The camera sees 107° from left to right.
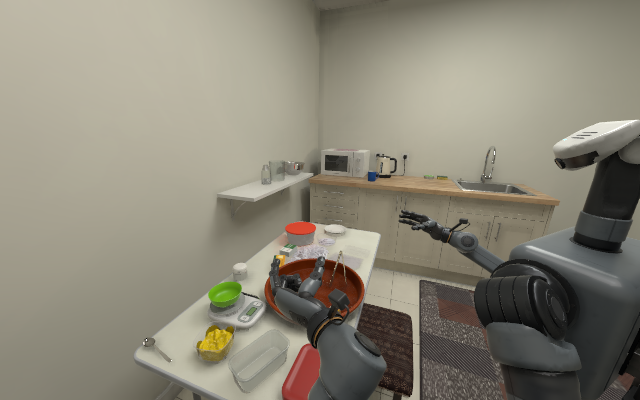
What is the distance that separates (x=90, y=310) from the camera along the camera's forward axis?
34.06 inches

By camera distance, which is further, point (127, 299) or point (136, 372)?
point (136, 372)

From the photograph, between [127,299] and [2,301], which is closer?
[2,301]

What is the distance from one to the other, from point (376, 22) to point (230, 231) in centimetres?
243.7

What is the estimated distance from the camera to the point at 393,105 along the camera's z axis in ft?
8.23

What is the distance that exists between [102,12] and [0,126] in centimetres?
48.9

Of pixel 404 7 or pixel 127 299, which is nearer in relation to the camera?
pixel 127 299

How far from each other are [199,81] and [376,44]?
6.459 feet

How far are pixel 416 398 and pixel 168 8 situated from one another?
2.23 meters

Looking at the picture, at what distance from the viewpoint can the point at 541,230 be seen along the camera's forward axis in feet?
6.09

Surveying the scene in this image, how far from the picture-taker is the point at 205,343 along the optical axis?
71.1 cm

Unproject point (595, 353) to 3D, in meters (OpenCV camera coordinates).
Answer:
(0.437, 0.244, 0.375)

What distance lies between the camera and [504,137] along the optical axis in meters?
2.26

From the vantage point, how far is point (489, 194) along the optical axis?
6.178 ft

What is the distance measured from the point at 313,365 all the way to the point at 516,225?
2.05m

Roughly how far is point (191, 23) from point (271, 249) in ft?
3.90

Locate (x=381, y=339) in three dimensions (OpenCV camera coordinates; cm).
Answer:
(29.4, 66.7, 113.0)

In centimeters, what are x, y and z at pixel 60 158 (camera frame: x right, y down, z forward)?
(-81.9, -13.1, 74.6)

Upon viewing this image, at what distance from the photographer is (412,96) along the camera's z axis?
2.43 meters

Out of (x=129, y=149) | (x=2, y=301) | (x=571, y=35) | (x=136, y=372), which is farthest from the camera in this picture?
(x=571, y=35)

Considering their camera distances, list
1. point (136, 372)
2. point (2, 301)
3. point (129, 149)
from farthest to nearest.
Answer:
point (136, 372) → point (129, 149) → point (2, 301)

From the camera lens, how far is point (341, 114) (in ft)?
8.90

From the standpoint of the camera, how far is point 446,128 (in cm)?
239.8
